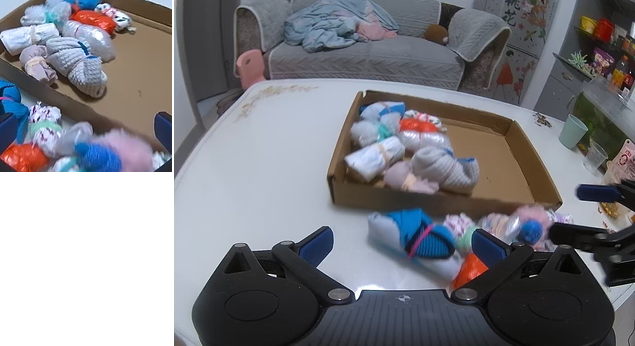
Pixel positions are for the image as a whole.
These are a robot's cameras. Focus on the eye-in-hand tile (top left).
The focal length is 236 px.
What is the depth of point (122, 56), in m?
0.331
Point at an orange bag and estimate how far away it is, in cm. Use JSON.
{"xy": [92, 19], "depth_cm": 34.1}
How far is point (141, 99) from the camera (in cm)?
27.7
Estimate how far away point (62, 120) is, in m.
0.252
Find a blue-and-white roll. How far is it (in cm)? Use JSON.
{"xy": [0, 98], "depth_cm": 23.4}
